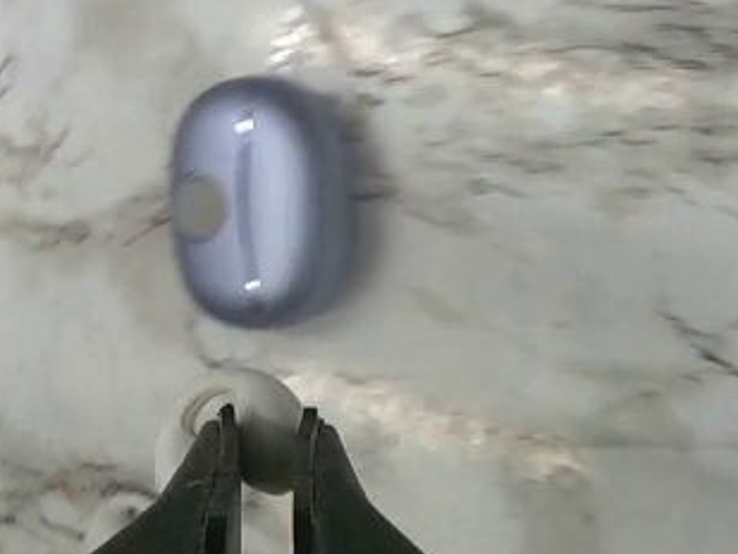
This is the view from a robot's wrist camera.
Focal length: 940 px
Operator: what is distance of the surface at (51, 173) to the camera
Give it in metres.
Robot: Its depth is about 0.284 metres.
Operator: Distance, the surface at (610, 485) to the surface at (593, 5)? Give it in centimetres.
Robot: It comes to 11.0 centimetres.
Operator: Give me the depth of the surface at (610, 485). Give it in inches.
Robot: I'd say 8.7 inches.
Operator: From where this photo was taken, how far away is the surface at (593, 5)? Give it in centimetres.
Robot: About 21.7 centimetres.
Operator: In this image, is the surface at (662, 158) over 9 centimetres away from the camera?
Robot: yes
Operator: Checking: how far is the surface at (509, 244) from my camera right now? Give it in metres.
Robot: 0.228 metres, roughly.
